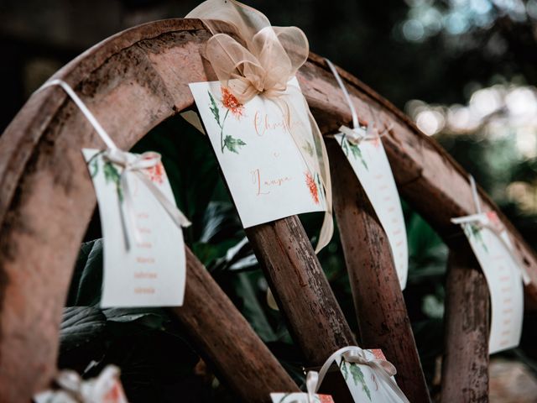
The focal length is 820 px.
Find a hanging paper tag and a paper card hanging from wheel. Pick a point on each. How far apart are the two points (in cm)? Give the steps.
Hanging paper tag: pixel (143, 241), depth ≈ 69.8 cm
Paper card hanging from wheel: pixel (261, 153), depth ≈ 85.0 cm
Difference across the image ≈ 12.9 cm
Depth difference = 85.0 − 69.8 = 15.2 cm
Straight-line distance = √(difference across the image² + depth difference²) = √(12.9² + 15.2²) = 19.9 cm
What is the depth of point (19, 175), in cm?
64.6
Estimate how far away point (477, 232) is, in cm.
112.1
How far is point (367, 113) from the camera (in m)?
1.023
